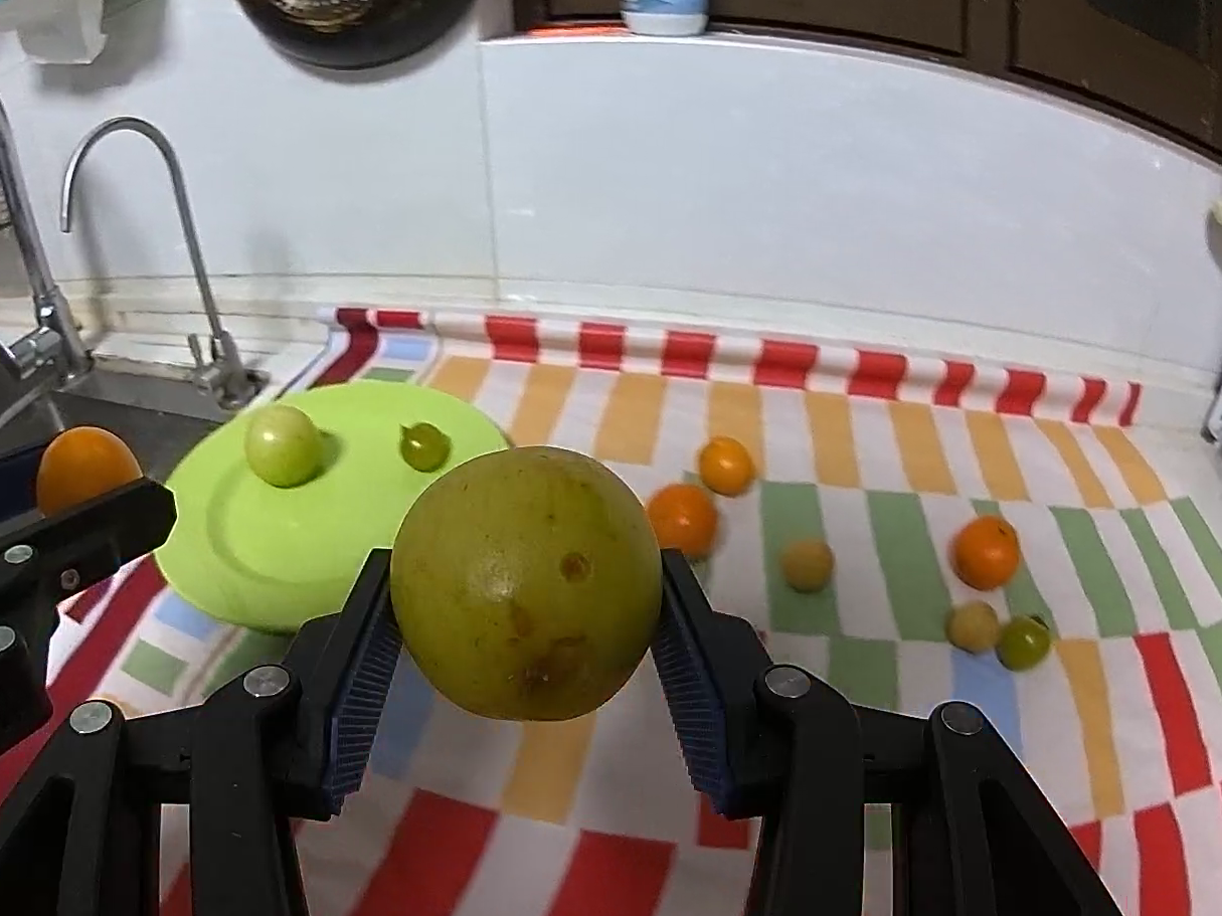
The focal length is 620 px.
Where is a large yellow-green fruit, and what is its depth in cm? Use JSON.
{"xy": [524, 559], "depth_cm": 8.8}
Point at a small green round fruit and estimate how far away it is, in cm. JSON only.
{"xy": [1027, 642], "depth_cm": 20.5}
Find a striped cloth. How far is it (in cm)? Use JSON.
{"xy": [502, 868], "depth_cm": 17.9}
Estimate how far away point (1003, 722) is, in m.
0.19
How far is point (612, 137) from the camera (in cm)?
39.7
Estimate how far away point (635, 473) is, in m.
0.37
